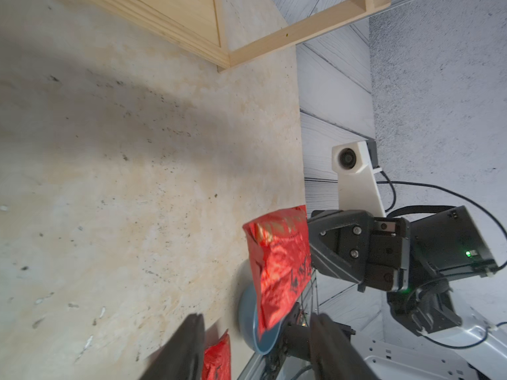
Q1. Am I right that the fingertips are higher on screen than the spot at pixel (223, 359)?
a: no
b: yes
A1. b

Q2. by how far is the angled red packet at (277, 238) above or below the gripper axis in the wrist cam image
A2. Up by 1 centimeter.

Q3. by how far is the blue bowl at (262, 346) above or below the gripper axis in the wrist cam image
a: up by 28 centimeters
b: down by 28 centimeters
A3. b

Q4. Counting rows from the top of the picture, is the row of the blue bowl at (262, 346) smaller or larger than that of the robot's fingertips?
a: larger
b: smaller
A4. a

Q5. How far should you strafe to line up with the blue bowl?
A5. Right by 2 centimeters.

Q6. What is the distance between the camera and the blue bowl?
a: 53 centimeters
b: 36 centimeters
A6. b

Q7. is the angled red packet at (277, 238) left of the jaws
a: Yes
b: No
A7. b

